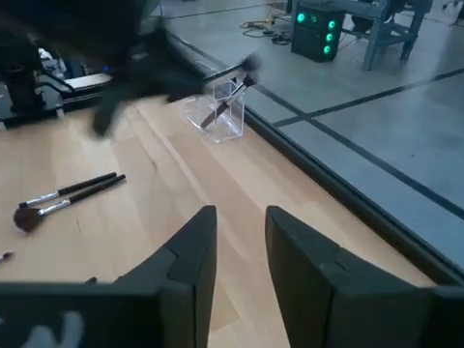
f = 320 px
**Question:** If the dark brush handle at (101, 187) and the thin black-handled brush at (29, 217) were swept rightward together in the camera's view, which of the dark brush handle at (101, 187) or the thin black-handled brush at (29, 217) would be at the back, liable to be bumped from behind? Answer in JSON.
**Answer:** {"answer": "the thin black-handled brush"}

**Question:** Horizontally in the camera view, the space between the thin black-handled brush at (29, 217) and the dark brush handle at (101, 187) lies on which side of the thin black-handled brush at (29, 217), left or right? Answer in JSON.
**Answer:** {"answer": "right"}

